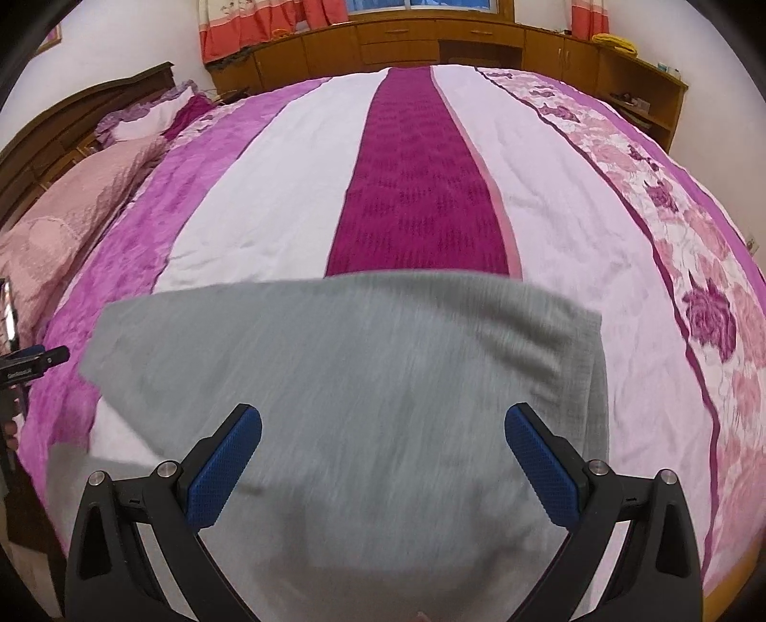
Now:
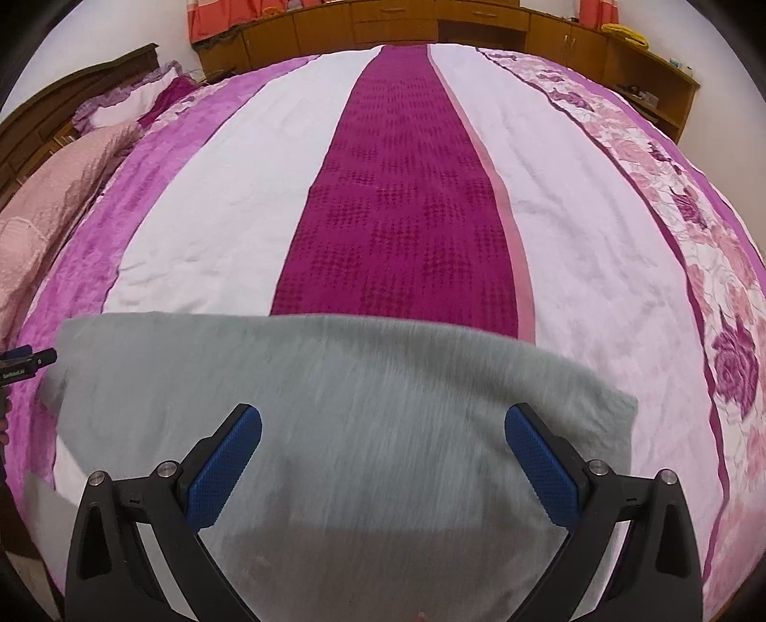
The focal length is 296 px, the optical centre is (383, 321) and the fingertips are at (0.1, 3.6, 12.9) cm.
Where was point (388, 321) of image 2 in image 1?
[418, 272]
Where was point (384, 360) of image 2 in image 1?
[415, 300]
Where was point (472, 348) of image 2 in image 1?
[476, 284]
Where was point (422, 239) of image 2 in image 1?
[436, 225]
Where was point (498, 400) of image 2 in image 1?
[498, 320]
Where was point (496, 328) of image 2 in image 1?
[493, 273]
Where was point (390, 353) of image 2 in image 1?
[419, 295]
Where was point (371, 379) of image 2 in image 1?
[406, 316]
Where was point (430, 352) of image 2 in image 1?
[448, 291]
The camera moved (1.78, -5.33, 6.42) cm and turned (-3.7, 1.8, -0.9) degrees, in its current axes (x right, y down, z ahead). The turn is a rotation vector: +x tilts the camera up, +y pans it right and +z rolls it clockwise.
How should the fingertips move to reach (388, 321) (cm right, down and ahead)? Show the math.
Match in image 1: (418, 272)
Lens distortion: small
Without the rotation = (418, 272) rotated by (3.7, -1.8, 0.9) degrees = (410, 253)
Disparity in y = 253 - 321 = -68 px
Pixels from centre = 253 - 321 = -68 px
Depth = (focal length * move down - pixels from centre * move ahead) / disparity = (296 * (-5.33) - (-68) * 6.42) / (-68) = (-1577.68 - (-436.56)) / (-68) = -1141.12 / (-68) = 16.8 cm
Right of the camera = (x - centre x) * depth / focal length = (388 - 383) * 16.8 / 296 = 0.3 cm
Down from the camera = (y - centre y) * depth / focal length = (321 - 321) * 16.8 / 296 = 0.0 cm
From the fingertips = (right, down, depth) - fingertips = (0.3, 0.0, 16.8) - (0.1, 3.6, 12.9) = (0.2, -3.6, 3.9) cm
Between the fingers? no
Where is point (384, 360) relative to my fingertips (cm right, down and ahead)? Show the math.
Match in image 1: (415, 300)
Lens distortion: small
Without the rotation = (415, 300) rotated by (3.7, -1.8, 0.9) degrees = (406, 281)
Disparity in y = 281 - 360 = -79 px
Pixels from centre = 281 - 321 = -40 px
Depth = (focal length * move down - pixels from centre * move ahead) / disparity = (296 * (-5.33) - (-40) * 6.42) / (-79) = (-1577.68 - (-256.8)) / (-79) = -1320.88 / (-79) = 16.7 cm
Right of the camera = (x - centre x) * depth / focal length = (384 - 383) * 16.7 / 296 = 0.1 cm
Down from the camera = (y - centre y) * depth / focal length = (360 - 321) * 16.7 / 296 = 2.2 cm
From the fingertips = (right, down, depth) - fingertips = (0.1, 2.2, 16.7) - (0.1, 3.6, 12.9) = (0.0, -1.4, 3.8) cm
Between the fingers? no
